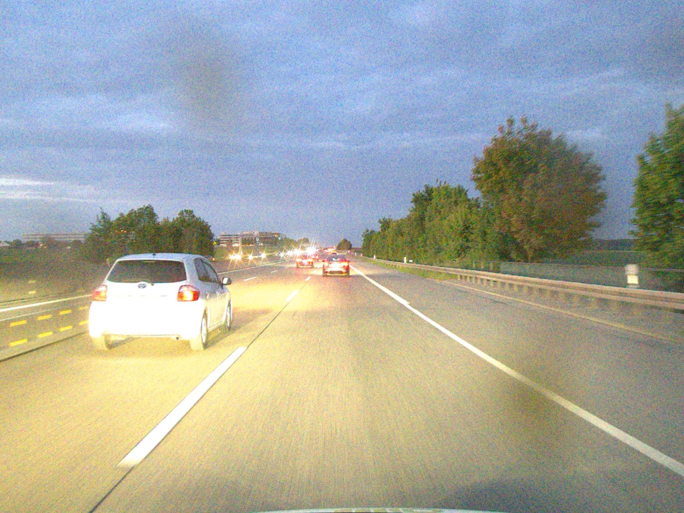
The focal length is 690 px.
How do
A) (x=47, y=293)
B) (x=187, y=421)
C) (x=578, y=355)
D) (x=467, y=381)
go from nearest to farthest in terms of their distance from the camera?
(x=187, y=421) → (x=467, y=381) → (x=578, y=355) → (x=47, y=293)

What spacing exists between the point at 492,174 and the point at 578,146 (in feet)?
17.8

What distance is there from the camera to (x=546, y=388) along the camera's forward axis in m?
7.89

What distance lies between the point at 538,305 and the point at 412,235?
193ft

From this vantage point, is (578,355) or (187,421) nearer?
(187,421)

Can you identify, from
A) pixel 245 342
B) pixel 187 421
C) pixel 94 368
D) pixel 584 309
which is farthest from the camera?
pixel 584 309

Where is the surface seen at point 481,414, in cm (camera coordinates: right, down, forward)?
(135, 146, 670)

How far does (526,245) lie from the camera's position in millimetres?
38241

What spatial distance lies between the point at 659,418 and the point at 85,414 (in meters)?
5.45

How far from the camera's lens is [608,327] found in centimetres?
1476

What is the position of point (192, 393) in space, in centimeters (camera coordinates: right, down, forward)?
(-164, 143, 759)

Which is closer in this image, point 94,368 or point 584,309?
point 94,368

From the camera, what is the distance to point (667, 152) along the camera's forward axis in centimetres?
3232

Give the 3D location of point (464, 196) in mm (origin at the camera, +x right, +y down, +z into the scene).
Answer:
(10888, -5151, 61323)

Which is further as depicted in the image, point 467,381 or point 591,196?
point 591,196

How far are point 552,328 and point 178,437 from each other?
34.4 ft

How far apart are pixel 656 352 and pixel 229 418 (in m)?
7.50

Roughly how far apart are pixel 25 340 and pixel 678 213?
30.0 meters

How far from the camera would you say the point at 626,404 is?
23.2ft

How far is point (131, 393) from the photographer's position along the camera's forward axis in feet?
24.9

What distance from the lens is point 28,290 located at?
72.5 ft

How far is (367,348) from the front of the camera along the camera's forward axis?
37.3 ft

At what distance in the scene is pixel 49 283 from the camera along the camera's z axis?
23.7 meters
